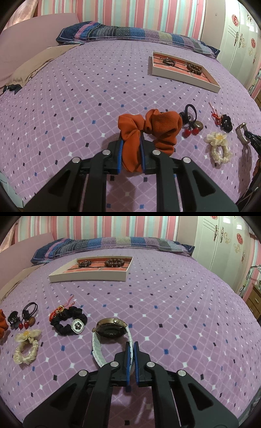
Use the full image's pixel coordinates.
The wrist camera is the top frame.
Question: How far is the spot at (185,146) located from the orange scrunchie at (152,129) in millimetres?
Answer: 117 mm

Question: Identify whichever of the orange scrunchie at (152,129) and the spot at (185,146) lies farther from the camera.
Answer: The spot at (185,146)

Question: From the camera, how far is the spot at (141,149) in millimetres?
Answer: 84 mm

